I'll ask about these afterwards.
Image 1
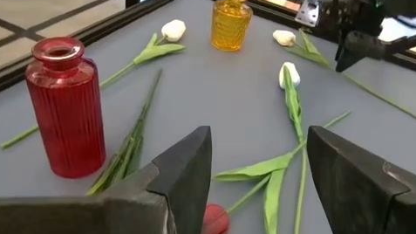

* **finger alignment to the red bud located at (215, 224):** 2.7 cm to the left, then 13.8 cm down
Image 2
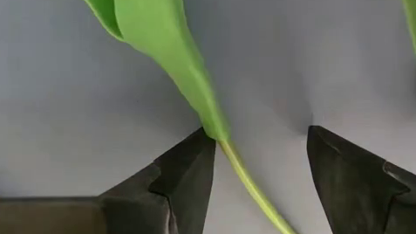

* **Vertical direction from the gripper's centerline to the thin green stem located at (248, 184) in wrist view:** Down
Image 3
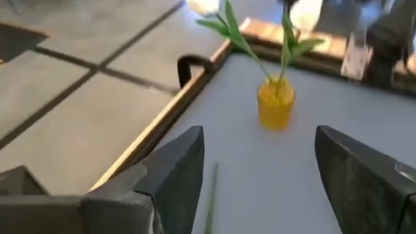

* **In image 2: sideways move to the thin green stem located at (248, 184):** 0.3 cm to the left
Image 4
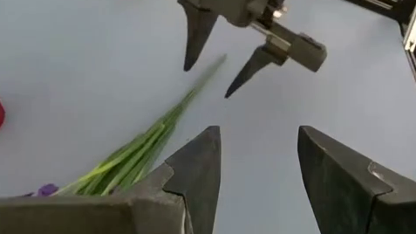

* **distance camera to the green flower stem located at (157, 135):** 30.8 cm
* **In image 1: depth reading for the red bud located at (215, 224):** 24.7 cm
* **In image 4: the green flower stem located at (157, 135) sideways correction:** 9.4 cm to the left
